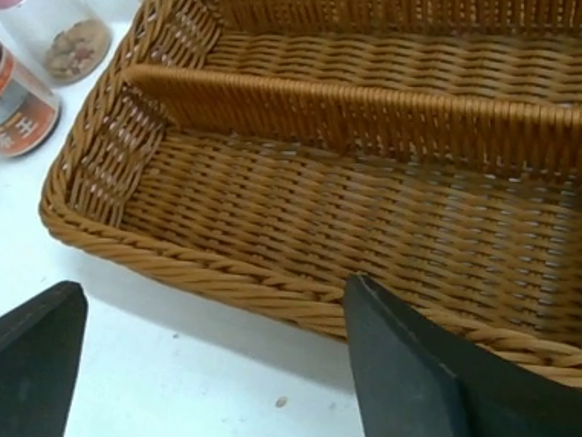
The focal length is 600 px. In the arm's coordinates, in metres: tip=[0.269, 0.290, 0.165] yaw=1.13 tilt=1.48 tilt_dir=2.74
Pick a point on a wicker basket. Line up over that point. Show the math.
Wicker basket: at (411, 64)
Going straight down, the gripper lands at: (362, 427)
Error right in the image: about 0.056 m
Error up in the image: about 0.183 m
Image right, in the arm's axes = (cos(yaw), sin(yaw)) = (cos(1.13), sin(1.13)) = (0.427, 0.904)
Image up, in the arm's axes = (-sin(yaw), cos(yaw)) = (-0.904, 0.427)
Move = error right * image right + error up * image up = 0.056 * (0.427, 0.904) + 0.183 * (-0.904, 0.427) = (-0.142, 0.129) m
New position = tip + move = (0.269, 0.290) + (-0.142, 0.129) = (0.127, 0.419) m
Distance to move = sqrt((-0.142)^2 + 0.129^2) = 0.192 m
Lined up to begin with (within 0.02 m)? 0.192 >= 0.02, so no
